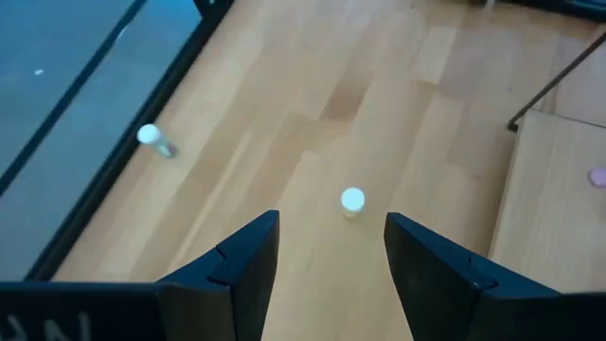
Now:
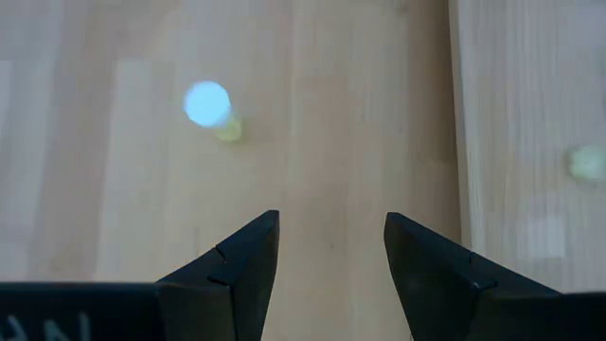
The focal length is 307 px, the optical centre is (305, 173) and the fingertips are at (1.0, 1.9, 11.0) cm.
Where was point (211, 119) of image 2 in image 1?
[352, 208]
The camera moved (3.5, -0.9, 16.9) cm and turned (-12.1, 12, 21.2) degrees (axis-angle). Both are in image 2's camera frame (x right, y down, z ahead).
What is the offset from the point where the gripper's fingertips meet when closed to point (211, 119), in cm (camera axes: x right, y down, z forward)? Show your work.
Same point in image 1: (352, 208)
Lens distortion: small
With the camera's turn undone = (352, 208) rotated by (12.1, -12, -21.2) degrees = (286, 137)
Parallax in x = 286 - 211 = 75 px
Pixels from centre = 286 - 305 = -19 px
Depth = (focal length × move right - pixels from centre × move ahead) / parallax = (307 × 3.5 - (-19) × 16.9) / 75 = (1074.5 - (-321.1)) / 75 = 1395.6 / 75 = 18.6 cm
Right of the camera = (x - centre x) × depth / focal length = (211 - 305) × 18.6 / 307 = -5.7 cm
Down from the camera = (y - centre y) × depth / focal length = (119 - 173) × 18.6 / 307 = -3.3 cm
From the fingertips = (right, down, depth) - fingertips = (-5.7, -3.3, 18.6) - (1.0, 1.9, 11.0) = (-6.7, -5.2, 7.6) cm
Would closing now pinch that exact spot? no
